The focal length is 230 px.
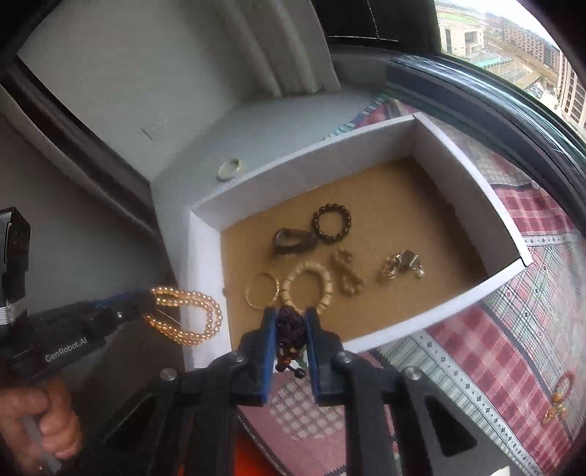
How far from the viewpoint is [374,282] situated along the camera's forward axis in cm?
31.4

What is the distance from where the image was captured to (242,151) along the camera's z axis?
58.2cm

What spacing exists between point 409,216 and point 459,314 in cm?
17.9

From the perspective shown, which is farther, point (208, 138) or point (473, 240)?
point (208, 138)

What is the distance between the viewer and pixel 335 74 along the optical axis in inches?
19.91

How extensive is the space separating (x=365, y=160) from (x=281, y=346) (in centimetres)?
37.1

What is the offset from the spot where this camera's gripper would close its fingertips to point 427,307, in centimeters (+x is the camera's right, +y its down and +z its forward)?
(19.7, 4.1, 14.2)

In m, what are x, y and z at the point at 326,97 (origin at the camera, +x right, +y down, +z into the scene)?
(0.117, -0.480, 0.568)

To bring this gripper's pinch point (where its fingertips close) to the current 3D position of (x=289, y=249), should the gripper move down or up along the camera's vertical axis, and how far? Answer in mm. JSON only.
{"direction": "up", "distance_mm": 42}

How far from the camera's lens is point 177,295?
0.182 meters

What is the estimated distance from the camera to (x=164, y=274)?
1314 millimetres

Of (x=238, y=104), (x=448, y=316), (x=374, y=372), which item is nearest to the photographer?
(x=374, y=372)

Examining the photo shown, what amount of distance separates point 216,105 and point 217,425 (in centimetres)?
97.1

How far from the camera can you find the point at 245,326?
35.9 cm

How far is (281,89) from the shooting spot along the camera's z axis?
2.106 ft

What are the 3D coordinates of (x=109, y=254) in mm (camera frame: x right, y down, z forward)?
(-918, 9, 881)

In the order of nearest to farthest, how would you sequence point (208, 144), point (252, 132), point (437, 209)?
1. point (437, 209)
2. point (252, 132)
3. point (208, 144)

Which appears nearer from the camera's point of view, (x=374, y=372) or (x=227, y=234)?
(x=374, y=372)

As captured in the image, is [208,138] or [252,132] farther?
[208,138]

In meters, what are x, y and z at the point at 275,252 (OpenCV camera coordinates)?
(-0.021, -0.001, 0.371)

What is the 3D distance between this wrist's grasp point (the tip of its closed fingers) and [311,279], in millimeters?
224

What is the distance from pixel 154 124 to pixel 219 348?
812 mm

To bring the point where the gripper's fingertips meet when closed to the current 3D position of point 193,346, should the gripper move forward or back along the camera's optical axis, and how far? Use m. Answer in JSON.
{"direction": "forward", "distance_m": 0.143}

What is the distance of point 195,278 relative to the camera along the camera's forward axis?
1.110ft

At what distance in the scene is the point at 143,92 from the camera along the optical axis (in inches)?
20.38

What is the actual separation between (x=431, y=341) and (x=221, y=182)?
22.58 inches

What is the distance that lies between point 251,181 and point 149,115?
24.98 inches
